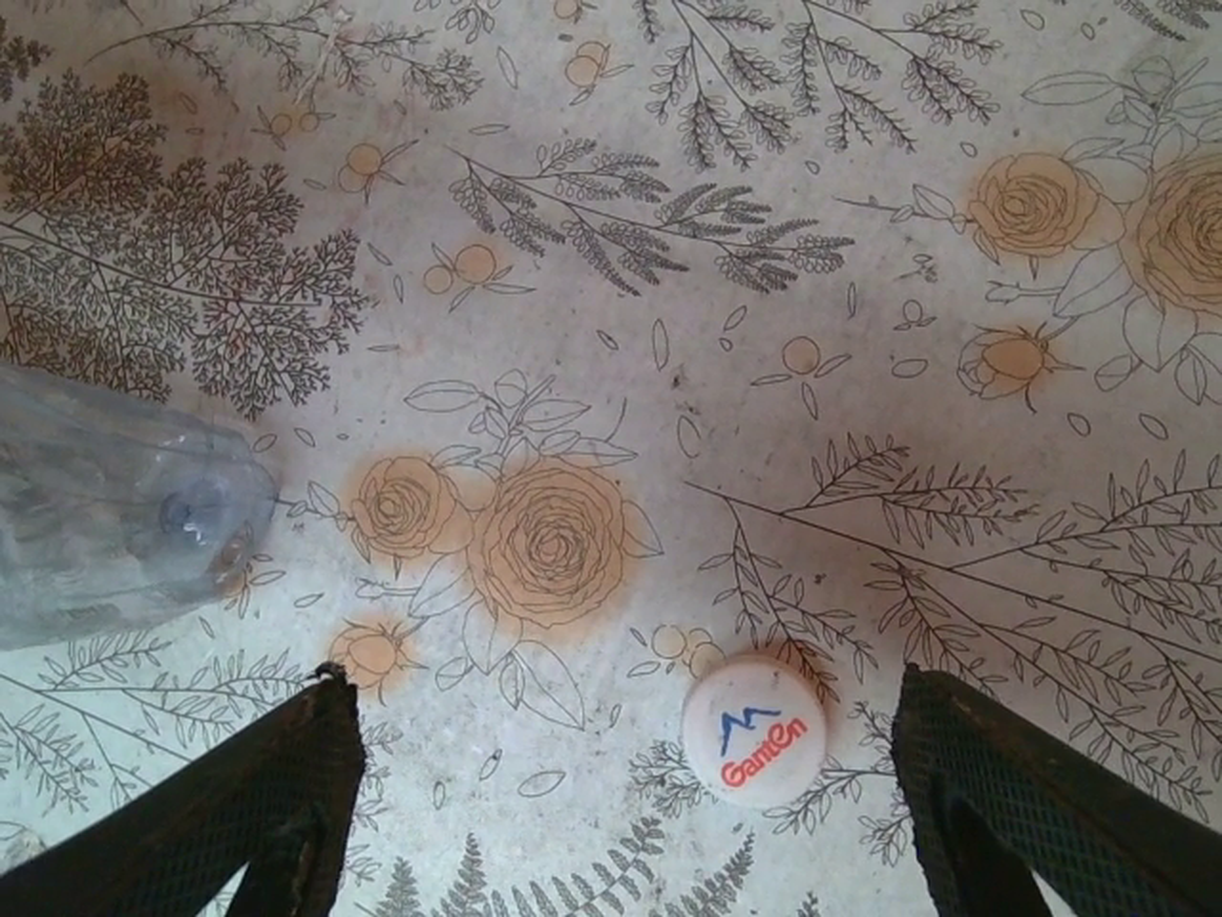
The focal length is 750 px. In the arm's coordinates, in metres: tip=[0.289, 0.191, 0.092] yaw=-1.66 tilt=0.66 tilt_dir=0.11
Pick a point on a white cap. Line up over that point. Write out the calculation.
White cap: pixel (749, 726)
Where the gripper would land: (681, 658)
Offset right in the image ≈ 0.015 m
Offset up in the image ≈ -0.014 m
Image right, in the arm's axes = (cos(yaw), sin(yaw)) = (cos(-1.66), sin(-1.66)) = (-0.089, -0.996)
Image up, in the arm's axes = (-sin(yaw), cos(yaw)) = (0.996, -0.089)
Move = offset right * image right + offset up * image up = 0.015 * (-0.089, -0.996) + (-0.014) * (0.996, -0.089) = (-0.015, -0.014) m
Goal = tip + move = (0.289, 0.191) + (-0.015, -0.014) = (0.274, 0.177) m
Length of the move = sqrt((-0.015)^2 + (-0.014)^2) = 0.021 m
Lined up already (within 0.02 m)? 0.021 >= 0.02, so no
